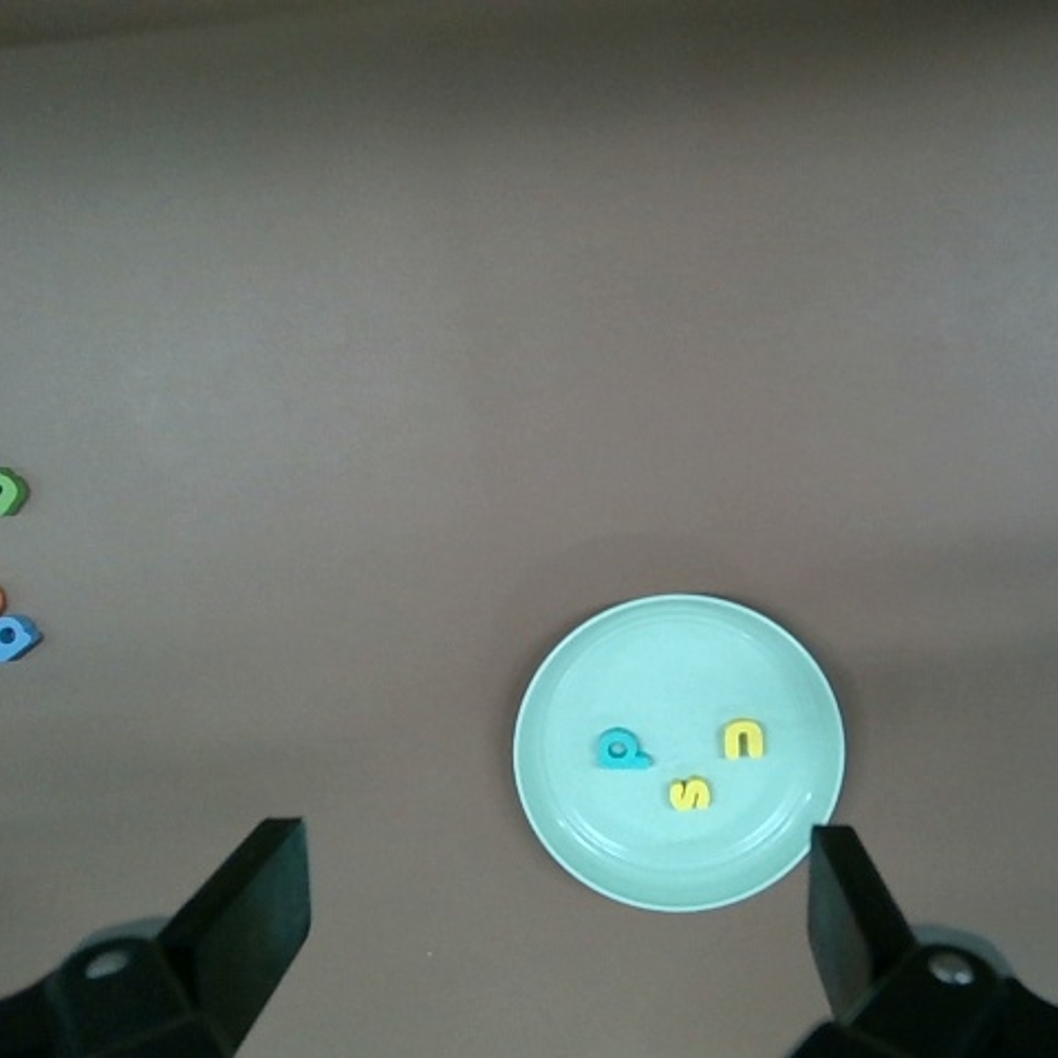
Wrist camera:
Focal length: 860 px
the round mint-green plate width across (centimeters) = 19.8
